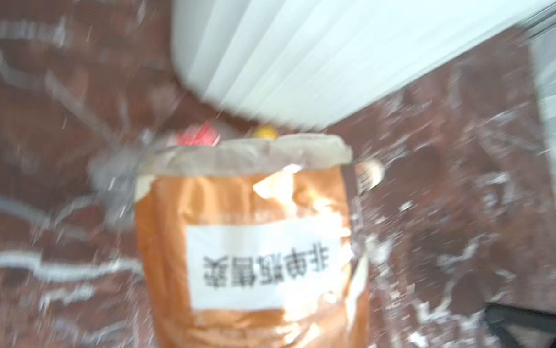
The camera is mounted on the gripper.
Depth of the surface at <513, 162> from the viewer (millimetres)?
561 millimetres or so.

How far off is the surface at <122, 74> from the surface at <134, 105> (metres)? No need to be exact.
It comes to 0.03 metres.

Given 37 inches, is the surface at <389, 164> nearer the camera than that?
Yes.

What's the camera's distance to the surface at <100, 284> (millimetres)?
The surface at <100, 284> sits about 244 millimetres away.

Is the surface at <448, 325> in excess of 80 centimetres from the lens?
No.

